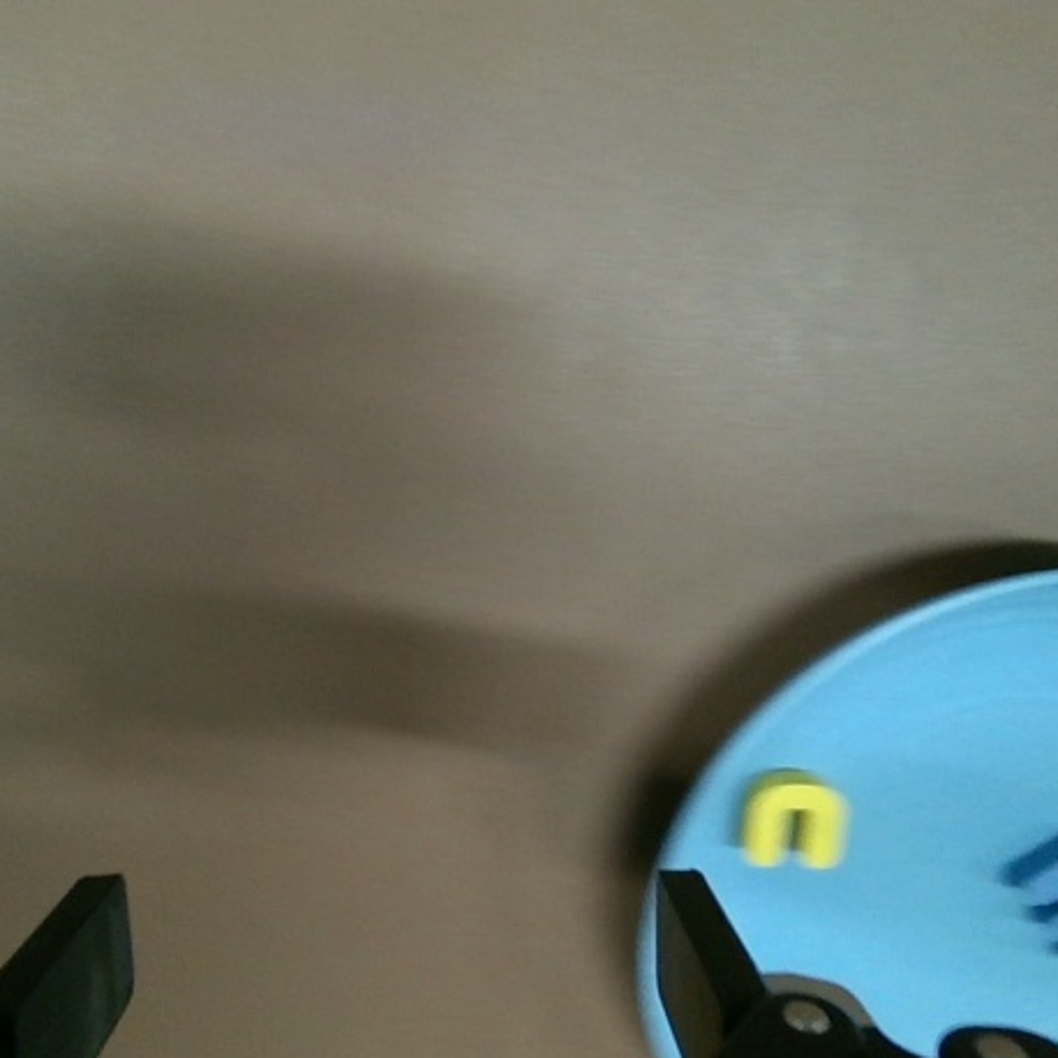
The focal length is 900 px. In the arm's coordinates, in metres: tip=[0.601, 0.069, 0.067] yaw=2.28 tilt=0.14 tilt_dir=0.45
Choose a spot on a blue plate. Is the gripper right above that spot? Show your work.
Blue plate: at (994, 733)
Where the gripper would land: (419, 719)
Offset right in the picture ≈ 0.148 m
Offset up in the picture ≈ -0.003 m
Picture right, in the arm's axes = (cos(yaw), sin(yaw)) = (cos(2.28), sin(2.28)) = (-0.651, 0.759)
Picture up, in the arm's axes = (-sin(yaw), cos(yaw)) = (-0.759, -0.651)
Move = offset right × picture right + offset up × picture up = 0.148 × (-0.651, 0.759) + (-0.003) × (-0.759, -0.651) = (-0.094, 0.114) m
New position = tip + move = (0.601, 0.069) + (-0.094, 0.114) = (0.507, 0.183) m
Distance to move = √((-0.094)² + 0.114²) = 0.148 m
Lined up (within 0.02 m)? 0.148 ≥ 0.02, so no
